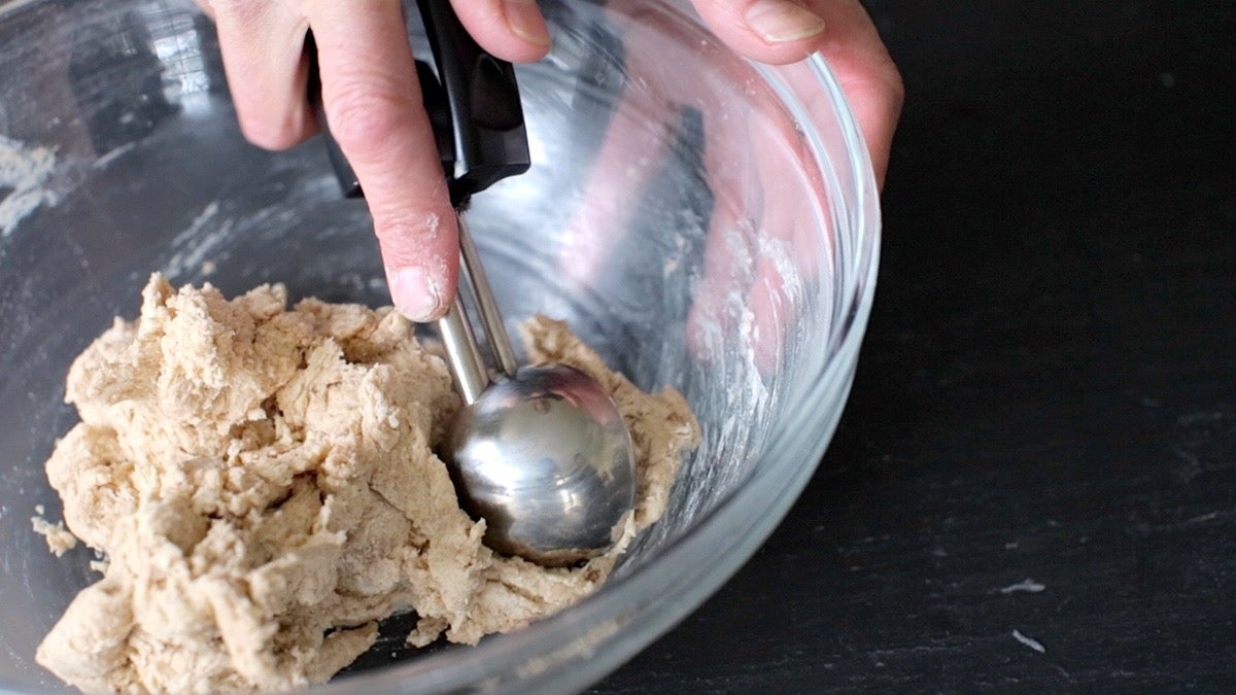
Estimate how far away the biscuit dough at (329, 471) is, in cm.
45.4
